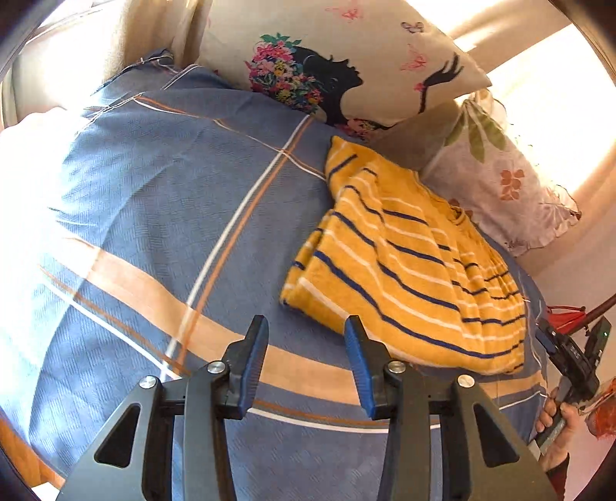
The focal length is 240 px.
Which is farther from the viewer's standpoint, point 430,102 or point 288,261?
point 430,102

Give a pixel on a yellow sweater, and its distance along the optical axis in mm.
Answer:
[404,262], 216 mm

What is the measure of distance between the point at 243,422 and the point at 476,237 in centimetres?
45.9

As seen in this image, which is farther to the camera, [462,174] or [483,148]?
[462,174]

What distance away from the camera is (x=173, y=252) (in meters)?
0.148

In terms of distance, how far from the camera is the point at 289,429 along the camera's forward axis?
12.2 cm

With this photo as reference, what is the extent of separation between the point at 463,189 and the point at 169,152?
0.491 meters

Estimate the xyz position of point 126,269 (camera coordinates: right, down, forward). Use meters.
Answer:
(-0.120, 0.006, 0.124)

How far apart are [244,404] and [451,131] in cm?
46.5

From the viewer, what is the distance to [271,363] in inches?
5.57

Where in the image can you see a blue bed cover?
(154,200)

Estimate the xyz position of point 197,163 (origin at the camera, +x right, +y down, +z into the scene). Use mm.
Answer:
(-103, -90, 194)

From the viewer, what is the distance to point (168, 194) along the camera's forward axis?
0.546 feet

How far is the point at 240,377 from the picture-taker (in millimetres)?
70

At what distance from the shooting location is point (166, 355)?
113mm

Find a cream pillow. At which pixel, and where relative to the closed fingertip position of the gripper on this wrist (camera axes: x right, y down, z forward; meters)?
(347, 66), offset (0.050, -0.273, 0.086)

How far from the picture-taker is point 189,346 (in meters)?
0.123

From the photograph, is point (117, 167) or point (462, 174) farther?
point (462, 174)

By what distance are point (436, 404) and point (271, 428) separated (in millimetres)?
103

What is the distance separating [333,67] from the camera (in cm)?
22.3
